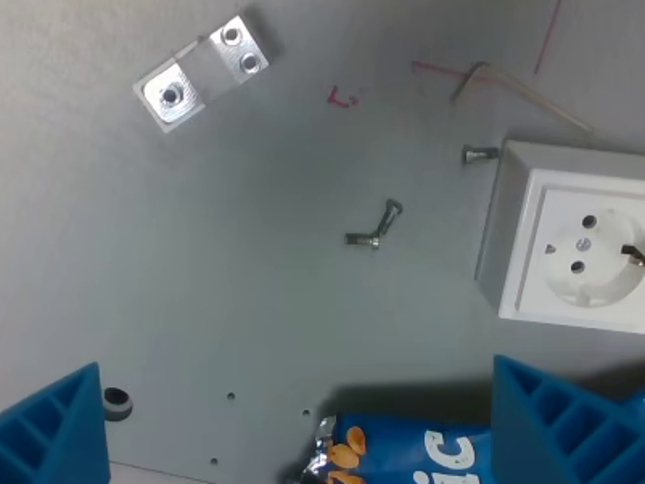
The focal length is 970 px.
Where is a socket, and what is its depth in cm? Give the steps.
Location: (583, 224)
Edges: (572, 326), (592, 152)
Apparent size = sqrt((592 - 572)**2 + (326 - 152)**2) = 175 px
Actual size ~ 7.2 cm
Distance from the camera = focal length * actual size / apparent size = 970 * 7.2 / 175 = 39.9 cm
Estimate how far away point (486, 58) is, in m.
0.40
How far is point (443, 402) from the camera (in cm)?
46.0
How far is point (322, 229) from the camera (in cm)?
42.6
